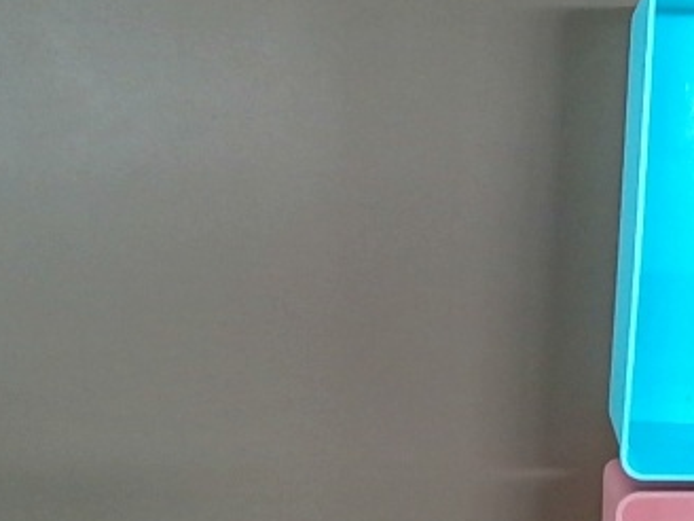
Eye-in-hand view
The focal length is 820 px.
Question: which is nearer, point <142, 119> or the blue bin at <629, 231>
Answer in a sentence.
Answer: Out of point <142, 119> and the blue bin at <629, 231>, closest to the camera is the blue bin at <629, 231>.

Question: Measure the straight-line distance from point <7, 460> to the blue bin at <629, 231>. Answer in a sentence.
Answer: Measured in 3D, the distance from point <7, 460> to the blue bin at <629, 231> is 49.4 centimeters.

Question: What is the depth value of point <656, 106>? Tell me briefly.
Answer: The range from the camera to point <656, 106> is 56.9 centimeters.

